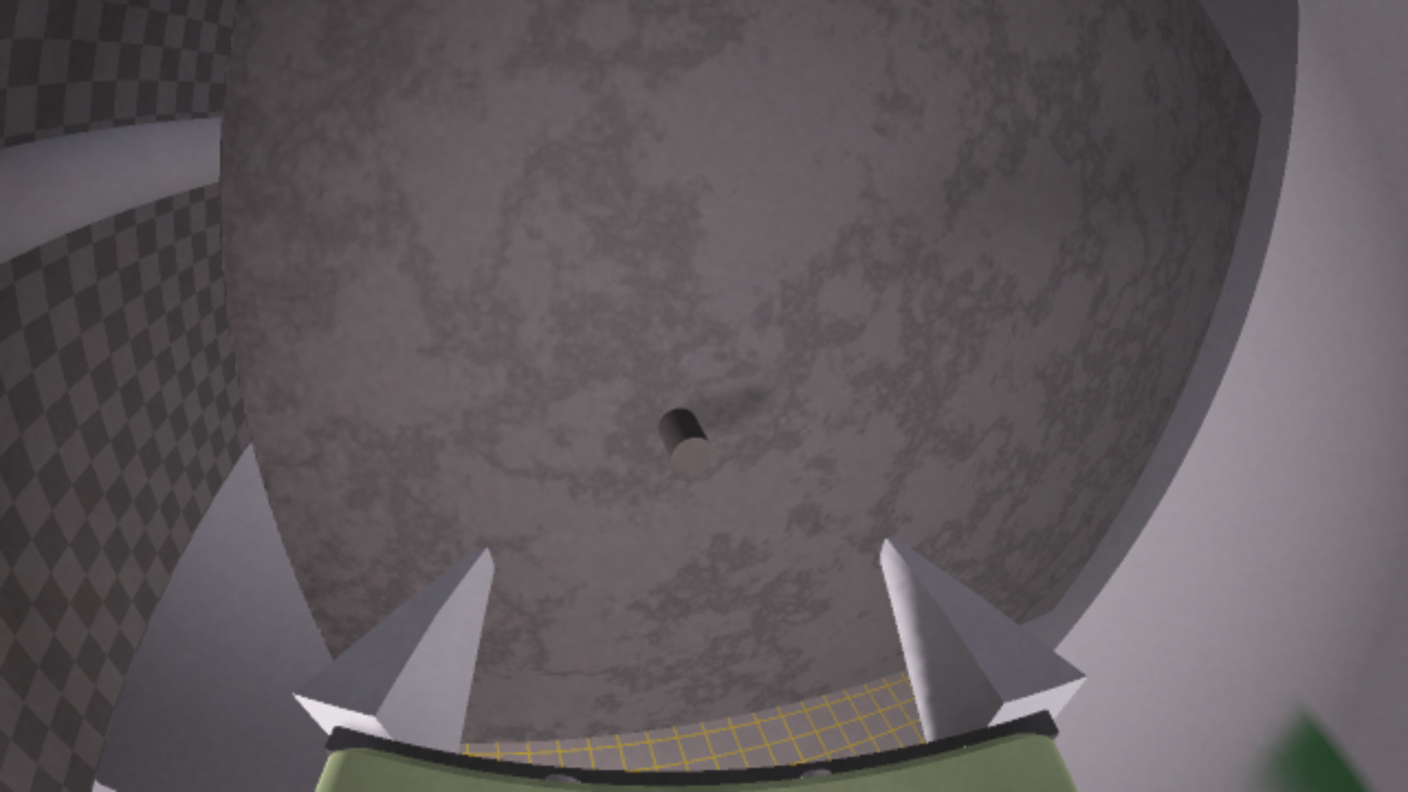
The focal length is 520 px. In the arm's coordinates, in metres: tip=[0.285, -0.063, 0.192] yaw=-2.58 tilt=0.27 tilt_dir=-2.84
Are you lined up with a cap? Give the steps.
Cap: pixel (685, 441)
Going straight down, the gripper lands at: (610, 354)
Offset right in the image: about 0.025 m
Offset up in the image: about -0.032 m
Image right, in the arm's axes = (cos(yaw), sin(yaw)) = (cos(-2.58), sin(-2.58)) = (-0.846, -0.533)
Image up, in the arm's axes = (-sin(yaw), cos(yaw)) = (0.533, -0.846)
Move = offset right * image right + offset up * image up = 0.025 * (-0.846, -0.533) + (-0.032) * (0.533, -0.846) = (-0.038, 0.014) m
Goal = tip + move = (0.285, -0.063) + (-0.038, 0.014) = (0.247, -0.049) m
Length of the move = sqrt((-0.038)^2 + 0.014^2) = 0.040 m
Lined up (within 0.02 m)? 0.040 >= 0.02, so no
